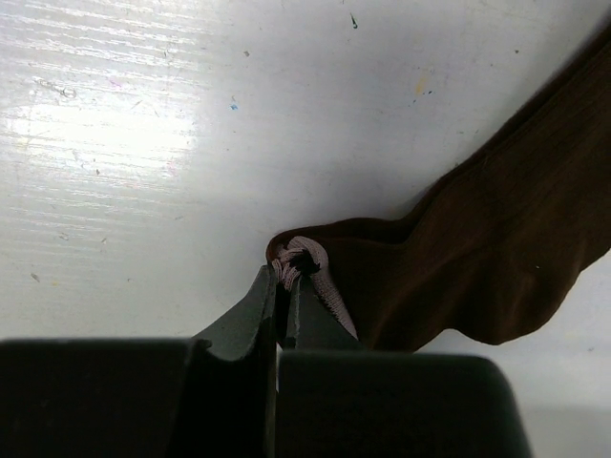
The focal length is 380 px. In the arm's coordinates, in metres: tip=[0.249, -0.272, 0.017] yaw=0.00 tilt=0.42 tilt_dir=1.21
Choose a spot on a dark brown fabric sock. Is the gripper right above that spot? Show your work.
Dark brown fabric sock: pixel (487, 257)
Spot straight below the gripper: (286, 261)
Error right in the image ≈ 0.088 m
Error up in the image ≈ 0.000 m
Image right, in the arm's axes = (cos(yaw), sin(yaw)) = (cos(0.00), sin(0.00)) = (1.000, 0.000)
Image up, in the arm's axes = (-sin(yaw), cos(yaw)) = (0.000, 1.000)
Move = error right * image right + error up * image up = 0.088 * (1.000, 0.000) + 0.000 * (0.000, 1.000) = (0.088, 0.000) m
Goal = tip + move = (0.249, -0.272) + (0.088, 0.000) = (0.337, -0.272) m
Length of the move = sqrt(0.088^2 + 0.000^2) = 0.088 m
Lined up (within 0.02 m)? 0.088 >= 0.02, so no
